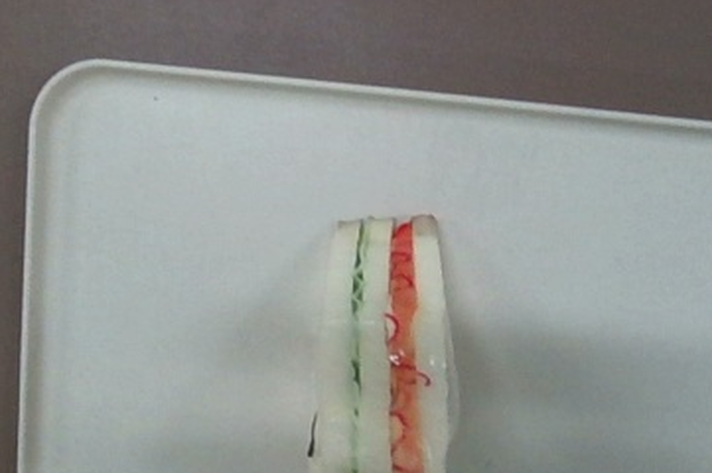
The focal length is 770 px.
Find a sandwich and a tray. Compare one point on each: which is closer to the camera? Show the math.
Sandwich: at (383, 385), depth ~ 30.1 cm
Tray: at (190, 237), depth ~ 36.5 cm
Comparison: 30.1 < 36.5
Closer: sandwich
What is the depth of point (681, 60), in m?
0.341
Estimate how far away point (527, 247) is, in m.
0.357
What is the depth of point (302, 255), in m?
0.364
